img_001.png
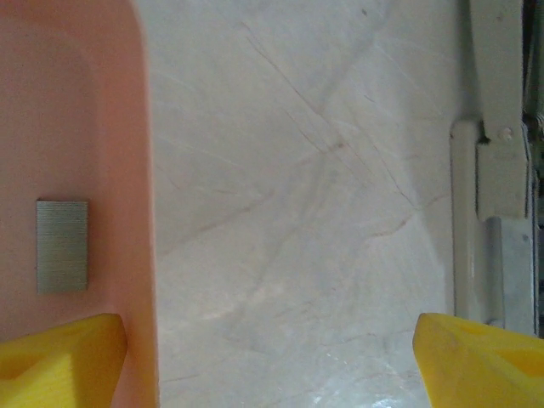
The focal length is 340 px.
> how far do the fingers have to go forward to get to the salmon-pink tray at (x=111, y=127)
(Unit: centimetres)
approximately 2.9 cm
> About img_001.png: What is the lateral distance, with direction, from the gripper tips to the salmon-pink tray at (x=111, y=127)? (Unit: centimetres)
4.6 cm left
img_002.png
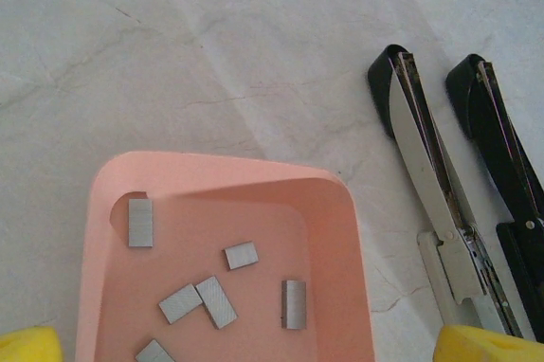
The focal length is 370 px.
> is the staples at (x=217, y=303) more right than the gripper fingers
nope
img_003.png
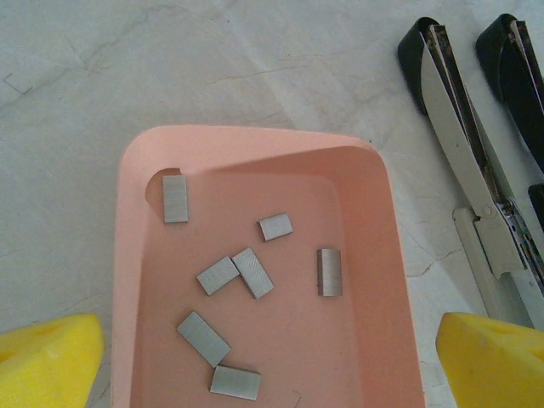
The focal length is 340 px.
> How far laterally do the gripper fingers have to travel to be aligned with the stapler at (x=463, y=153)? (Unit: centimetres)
13.0 cm right
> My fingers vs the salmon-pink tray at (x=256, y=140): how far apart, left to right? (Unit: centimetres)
0.6 cm left
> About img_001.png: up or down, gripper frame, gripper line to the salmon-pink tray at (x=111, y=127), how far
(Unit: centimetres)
5.0 cm up
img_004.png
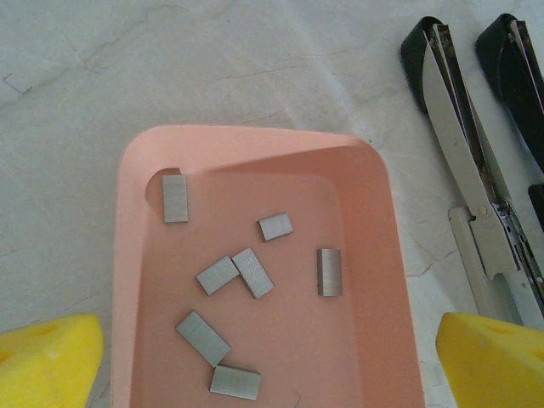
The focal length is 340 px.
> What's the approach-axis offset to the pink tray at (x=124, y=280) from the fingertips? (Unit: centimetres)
approximately 4.9 cm
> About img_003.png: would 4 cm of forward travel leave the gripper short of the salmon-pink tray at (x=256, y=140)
yep
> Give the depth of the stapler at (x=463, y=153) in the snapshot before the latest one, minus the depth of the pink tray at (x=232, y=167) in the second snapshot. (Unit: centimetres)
3.4 cm
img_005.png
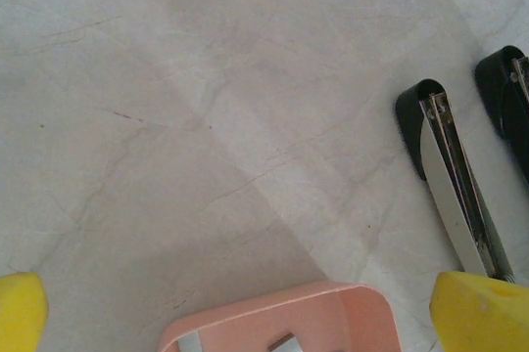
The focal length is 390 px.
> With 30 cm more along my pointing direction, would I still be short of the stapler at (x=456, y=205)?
nope
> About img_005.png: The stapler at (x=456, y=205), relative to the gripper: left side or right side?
right
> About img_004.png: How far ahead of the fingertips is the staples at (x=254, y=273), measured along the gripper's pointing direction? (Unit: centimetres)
approximately 7.7 cm
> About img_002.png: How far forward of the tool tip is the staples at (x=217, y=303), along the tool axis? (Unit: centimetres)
approximately 8.6 cm
